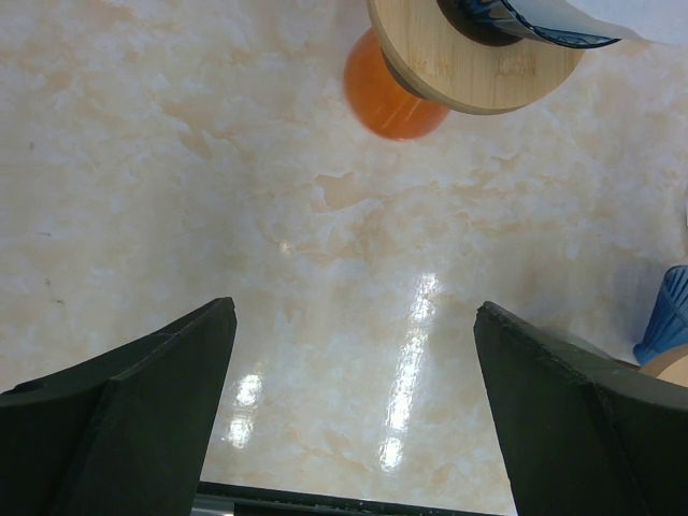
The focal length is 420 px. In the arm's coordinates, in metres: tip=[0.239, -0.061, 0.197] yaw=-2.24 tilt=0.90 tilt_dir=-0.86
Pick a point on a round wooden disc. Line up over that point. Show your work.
Round wooden disc: at (474, 77)
Where the gripper would land: (300, 284)
Error right in the image: about 0.069 m
Error up in the image: about 0.106 m
Image right, in the arm's axes = (cos(yaw), sin(yaw)) = (cos(-2.24), sin(-2.24)) = (-0.620, -0.784)
Image up, in the arm's axes = (-sin(yaw), cos(yaw)) = (0.784, -0.620)
Move = error right * image right + error up * image up = 0.069 * (-0.620, -0.784) + 0.106 * (0.784, -0.620) = (0.040, -0.120) m
New position = tip + move = (0.239, -0.061) + (0.040, -0.120) = (0.279, -0.181) m
Length of the move = sqrt(0.040^2 + (-0.120)^2) = 0.126 m
Lined up already (within 0.02 m)? 0.126 >= 0.02, so no
